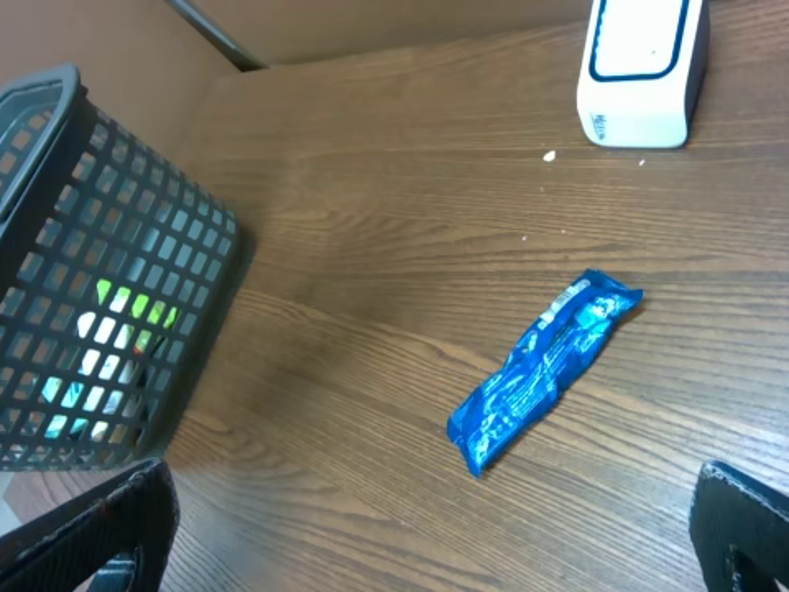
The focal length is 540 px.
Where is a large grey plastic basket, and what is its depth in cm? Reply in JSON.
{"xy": [76, 260], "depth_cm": 53.9}
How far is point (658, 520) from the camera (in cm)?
36.1
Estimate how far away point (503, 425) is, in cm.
41.8
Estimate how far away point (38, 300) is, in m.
0.52
